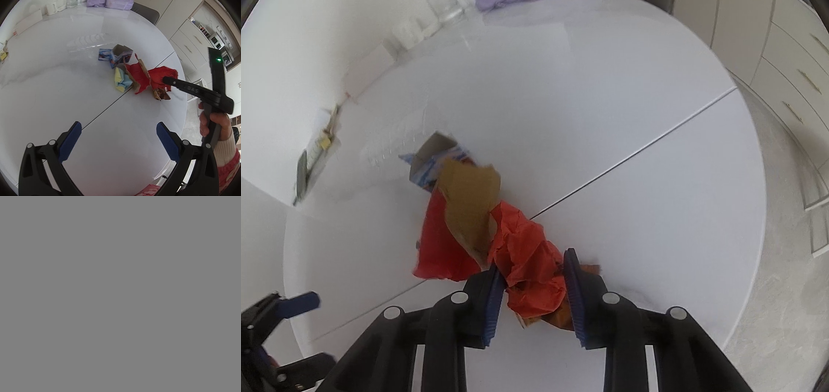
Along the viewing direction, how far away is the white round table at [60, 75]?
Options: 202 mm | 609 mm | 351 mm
202 mm
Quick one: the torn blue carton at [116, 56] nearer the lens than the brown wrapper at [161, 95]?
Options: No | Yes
Yes
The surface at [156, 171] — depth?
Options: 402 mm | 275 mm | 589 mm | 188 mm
188 mm
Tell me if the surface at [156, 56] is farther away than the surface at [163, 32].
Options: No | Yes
No
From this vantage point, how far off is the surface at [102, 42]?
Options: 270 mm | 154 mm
270 mm
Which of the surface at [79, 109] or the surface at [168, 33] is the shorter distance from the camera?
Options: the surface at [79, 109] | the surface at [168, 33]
the surface at [79, 109]
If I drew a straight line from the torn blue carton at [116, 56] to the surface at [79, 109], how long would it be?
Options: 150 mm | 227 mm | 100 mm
150 mm
